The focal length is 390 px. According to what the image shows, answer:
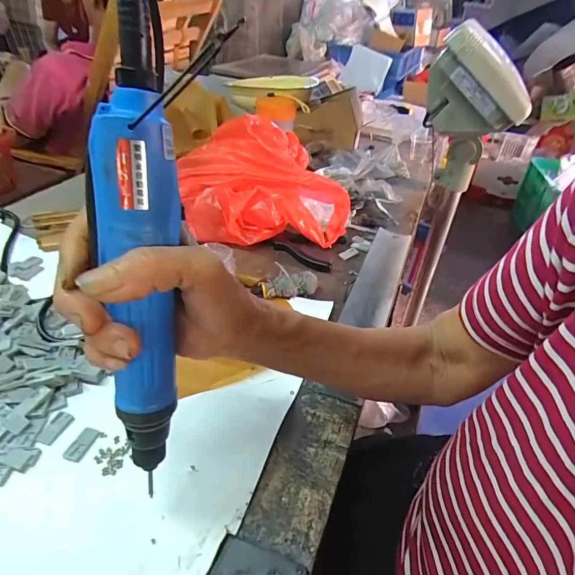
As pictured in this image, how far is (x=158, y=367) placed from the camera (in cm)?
21.8

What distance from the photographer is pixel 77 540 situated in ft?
0.901

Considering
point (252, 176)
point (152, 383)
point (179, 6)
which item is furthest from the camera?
point (179, 6)

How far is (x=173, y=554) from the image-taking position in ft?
0.873

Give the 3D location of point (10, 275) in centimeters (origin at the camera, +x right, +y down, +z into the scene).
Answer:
(-34.5, -1.4, 51.6)

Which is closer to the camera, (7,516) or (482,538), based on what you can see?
(482,538)

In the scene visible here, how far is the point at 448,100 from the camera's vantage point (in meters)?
0.596

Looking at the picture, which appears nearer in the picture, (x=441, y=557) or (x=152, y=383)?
(x=152, y=383)

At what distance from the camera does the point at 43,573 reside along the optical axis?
26.0 centimetres

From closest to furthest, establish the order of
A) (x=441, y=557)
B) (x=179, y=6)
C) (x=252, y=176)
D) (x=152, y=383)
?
(x=152, y=383) < (x=441, y=557) < (x=252, y=176) < (x=179, y=6)

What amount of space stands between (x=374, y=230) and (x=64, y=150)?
1.300 metres

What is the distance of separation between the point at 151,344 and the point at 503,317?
0.223 m

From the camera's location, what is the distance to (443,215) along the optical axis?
2.606 feet

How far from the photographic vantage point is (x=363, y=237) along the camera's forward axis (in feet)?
1.987

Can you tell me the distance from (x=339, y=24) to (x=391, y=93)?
0.279m

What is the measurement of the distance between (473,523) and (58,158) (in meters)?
1.606

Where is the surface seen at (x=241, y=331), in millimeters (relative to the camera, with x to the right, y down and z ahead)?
(-27, 27, 236)

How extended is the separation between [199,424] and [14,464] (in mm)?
139

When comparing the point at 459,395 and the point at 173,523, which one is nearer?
the point at 173,523

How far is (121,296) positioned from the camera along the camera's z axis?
7.07 inches

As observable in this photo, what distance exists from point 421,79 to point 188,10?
80.7 cm

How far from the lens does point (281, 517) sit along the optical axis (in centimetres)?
28.5

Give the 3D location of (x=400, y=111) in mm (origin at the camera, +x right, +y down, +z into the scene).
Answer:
(337, -519, 1159)
